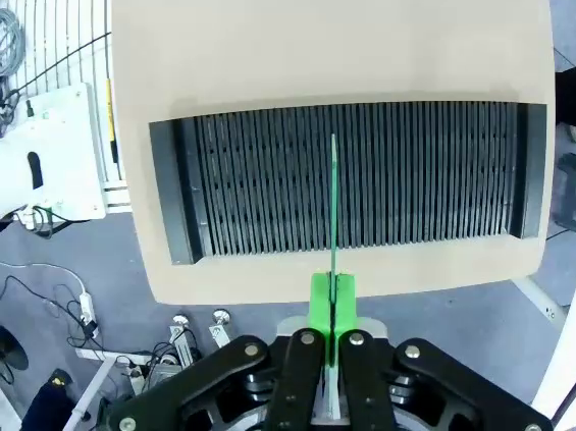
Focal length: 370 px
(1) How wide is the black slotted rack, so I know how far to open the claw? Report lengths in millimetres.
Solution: 177 mm.
